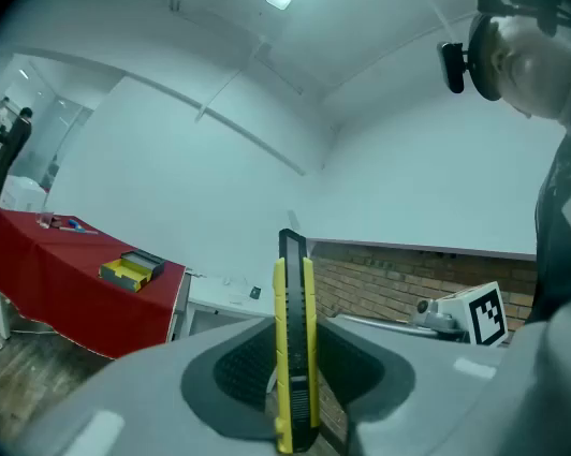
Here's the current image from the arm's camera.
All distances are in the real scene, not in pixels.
Question: What's the length of the vector from point (261, 210) to point (179, 164)?
Answer: About 2.9 feet.

Question: So how far away from us is point (261, 210) in this picture?
Answer: 5.4 feet from the camera.

Question: For the log: distance between point (202, 147) and point (276, 102)?
Answer: Roughly 3.4 feet in a straight line.

